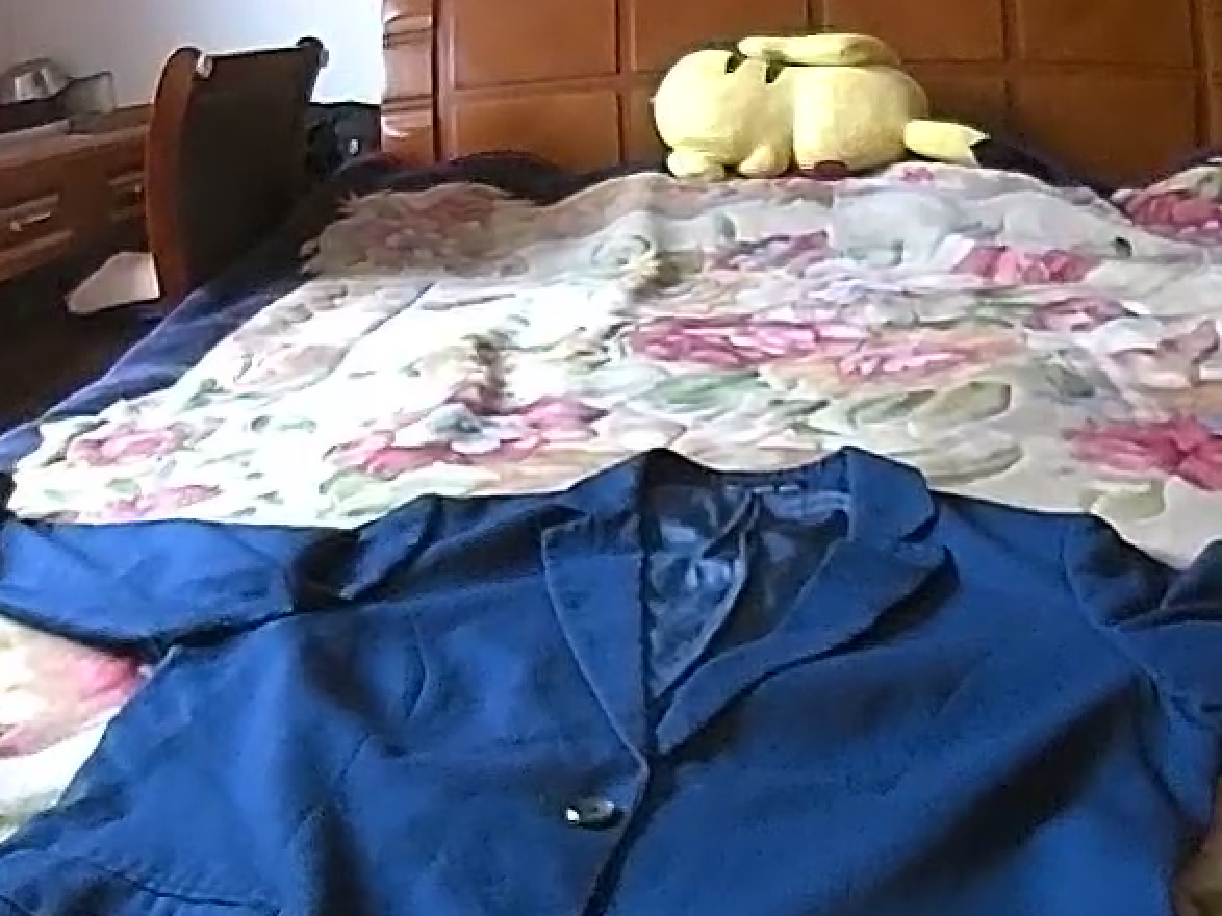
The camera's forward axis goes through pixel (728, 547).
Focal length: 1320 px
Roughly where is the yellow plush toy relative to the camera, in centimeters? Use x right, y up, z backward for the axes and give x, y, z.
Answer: 5.0, 58.7, -168.6
